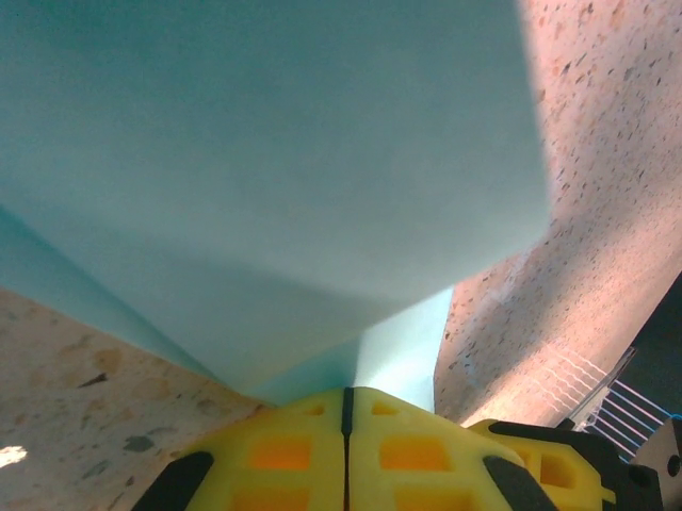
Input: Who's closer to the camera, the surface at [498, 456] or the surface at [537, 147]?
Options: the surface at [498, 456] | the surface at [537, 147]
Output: the surface at [498, 456]
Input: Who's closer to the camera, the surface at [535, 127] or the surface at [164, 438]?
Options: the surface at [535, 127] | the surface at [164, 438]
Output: the surface at [164, 438]
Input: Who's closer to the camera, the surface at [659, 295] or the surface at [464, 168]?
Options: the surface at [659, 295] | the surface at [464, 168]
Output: the surface at [464, 168]
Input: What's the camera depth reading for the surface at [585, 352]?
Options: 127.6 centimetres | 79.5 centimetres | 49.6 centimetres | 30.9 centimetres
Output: 30.9 centimetres
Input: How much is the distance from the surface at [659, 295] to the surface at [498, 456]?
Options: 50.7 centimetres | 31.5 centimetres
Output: 50.7 centimetres
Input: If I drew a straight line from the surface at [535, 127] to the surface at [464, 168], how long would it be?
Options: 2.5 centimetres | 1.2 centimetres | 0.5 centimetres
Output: 2.5 centimetres
